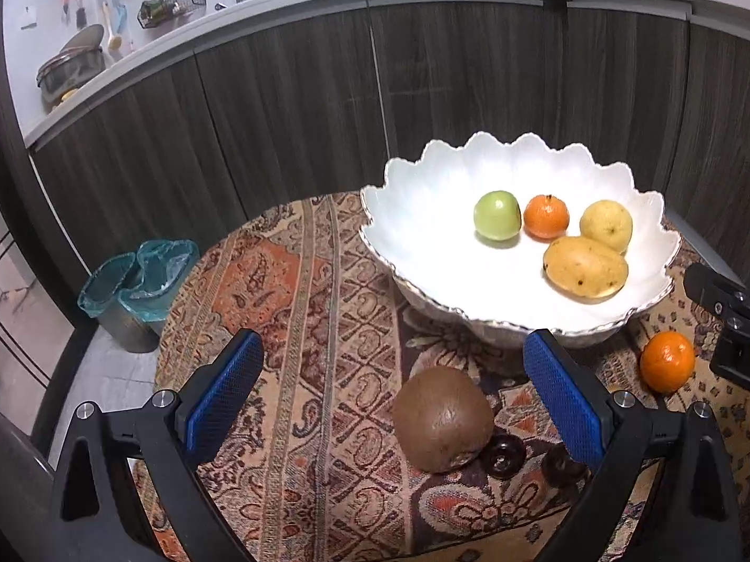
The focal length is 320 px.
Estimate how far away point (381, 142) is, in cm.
72.4
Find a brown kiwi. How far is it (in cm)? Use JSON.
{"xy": [442, 417], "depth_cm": 14.4}
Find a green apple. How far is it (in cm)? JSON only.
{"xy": [497, 218], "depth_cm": 28.3}
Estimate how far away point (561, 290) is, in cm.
24.5
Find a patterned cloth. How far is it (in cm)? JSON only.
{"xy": [311, 477], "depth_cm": 15.4}
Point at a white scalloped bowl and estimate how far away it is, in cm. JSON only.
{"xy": [497, 289], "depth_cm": 26.0}
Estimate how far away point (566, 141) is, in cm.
69.1
